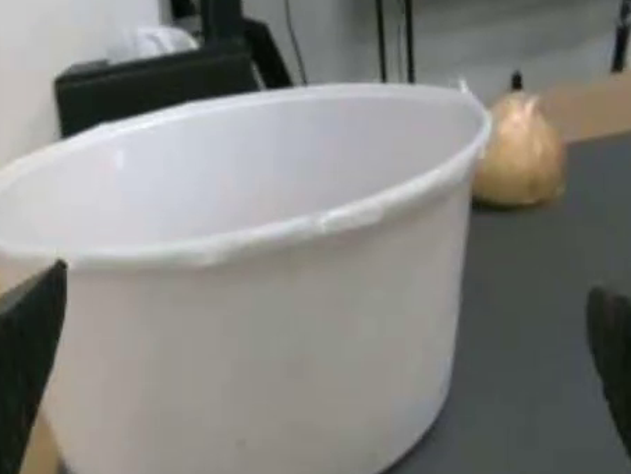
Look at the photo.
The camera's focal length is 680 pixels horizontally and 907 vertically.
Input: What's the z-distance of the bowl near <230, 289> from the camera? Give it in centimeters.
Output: 20.4 cm
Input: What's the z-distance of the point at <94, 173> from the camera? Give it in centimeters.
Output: 36.6 cm
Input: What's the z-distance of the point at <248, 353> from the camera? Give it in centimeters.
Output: 21.4 cm
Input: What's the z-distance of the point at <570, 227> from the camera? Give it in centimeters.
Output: 45.7 cm
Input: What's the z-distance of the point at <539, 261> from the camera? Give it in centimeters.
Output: 41.9 cm
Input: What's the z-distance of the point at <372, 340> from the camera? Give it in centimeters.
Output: 23.1 cm
